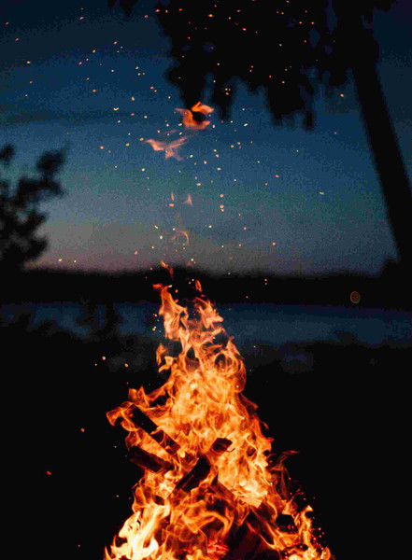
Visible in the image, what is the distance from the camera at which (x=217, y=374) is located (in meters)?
3.33

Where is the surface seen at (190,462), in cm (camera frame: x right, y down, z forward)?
(-10, 116, 283)

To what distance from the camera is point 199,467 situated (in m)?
2.67

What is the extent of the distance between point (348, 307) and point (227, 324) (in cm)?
1350

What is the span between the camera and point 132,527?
2748mm

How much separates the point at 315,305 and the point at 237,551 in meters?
38.0

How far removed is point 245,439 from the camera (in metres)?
3.04

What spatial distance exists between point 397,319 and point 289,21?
70.2 feet

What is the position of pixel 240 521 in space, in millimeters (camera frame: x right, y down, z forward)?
(203, 1417, 2609)

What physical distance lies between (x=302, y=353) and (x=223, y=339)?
6.33m

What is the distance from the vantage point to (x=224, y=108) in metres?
4.05

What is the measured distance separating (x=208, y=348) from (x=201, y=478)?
1.09 metres

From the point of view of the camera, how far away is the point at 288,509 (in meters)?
2.90

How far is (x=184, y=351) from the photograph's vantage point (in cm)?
338

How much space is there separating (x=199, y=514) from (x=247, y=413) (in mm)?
769

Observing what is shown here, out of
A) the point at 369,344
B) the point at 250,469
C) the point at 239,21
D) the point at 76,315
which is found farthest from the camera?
the point at 369,344

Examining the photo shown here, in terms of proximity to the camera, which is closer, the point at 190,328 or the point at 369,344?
the point at 190,328

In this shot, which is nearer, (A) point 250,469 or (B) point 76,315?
(A) point 250,469

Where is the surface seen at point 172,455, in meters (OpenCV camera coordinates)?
(-0.22, 1.14, 2.88)

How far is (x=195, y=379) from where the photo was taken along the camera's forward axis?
3.25 m

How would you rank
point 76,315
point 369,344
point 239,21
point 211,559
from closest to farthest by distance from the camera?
point 211,559 → point 239,21 → point 76,315 → point 369,344

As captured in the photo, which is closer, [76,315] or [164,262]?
[164,262]

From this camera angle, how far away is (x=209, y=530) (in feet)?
8.54
